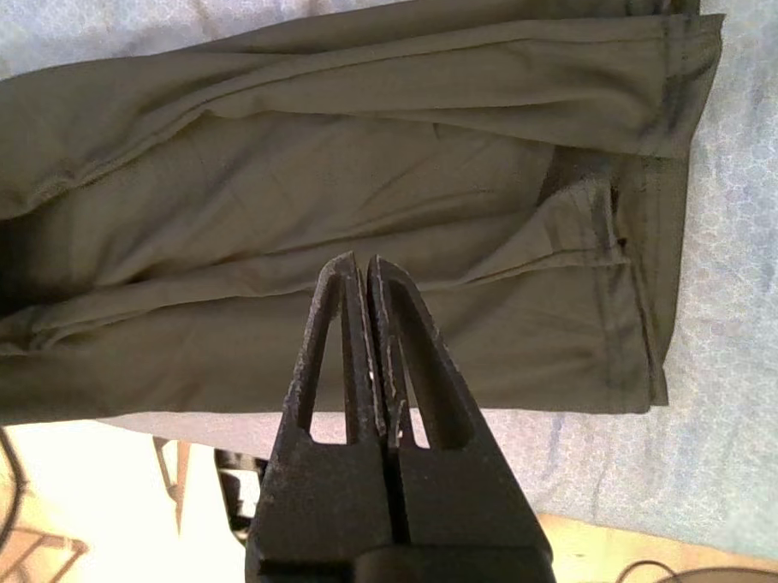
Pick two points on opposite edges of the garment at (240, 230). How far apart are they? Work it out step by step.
Real size ≈ 23.1 cm
Endpoints: (218, 41), (261, 410)
Size in pixels = √((261 − 218)² + (410 − 41)²) = 371 px
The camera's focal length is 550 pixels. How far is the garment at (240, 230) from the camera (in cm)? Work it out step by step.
Depth = focal length × real size ÷ size in pixels = 550 × 23.1 ÷ 371 = 34.2 cm
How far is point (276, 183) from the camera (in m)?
0.311
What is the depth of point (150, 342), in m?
0.379
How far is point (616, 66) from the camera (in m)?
0.241
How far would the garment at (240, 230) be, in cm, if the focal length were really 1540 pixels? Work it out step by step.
Depth = focal length × real size ÷ size in pixels = 1540 × 23.1 ÷ 371 = 95.9 cm
